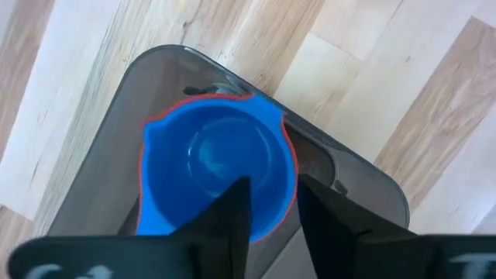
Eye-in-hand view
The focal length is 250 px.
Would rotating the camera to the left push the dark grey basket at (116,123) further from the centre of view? no
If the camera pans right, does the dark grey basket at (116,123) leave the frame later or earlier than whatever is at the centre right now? earlier
